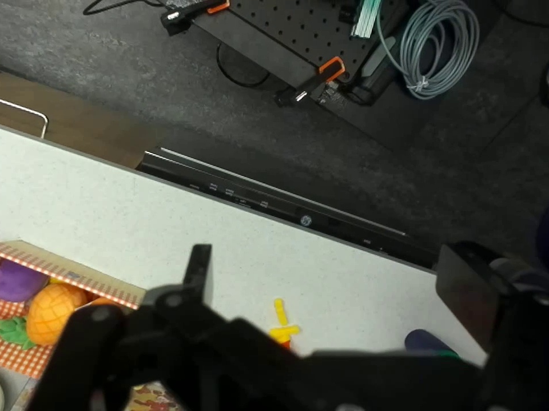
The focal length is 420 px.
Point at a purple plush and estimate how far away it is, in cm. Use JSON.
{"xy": [17, 281], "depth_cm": 63.9}
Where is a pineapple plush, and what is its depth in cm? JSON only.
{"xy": [60, 298], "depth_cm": 63.7}
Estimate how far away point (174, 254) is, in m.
0.715
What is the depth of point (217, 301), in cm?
74.2
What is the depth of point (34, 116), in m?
0.762
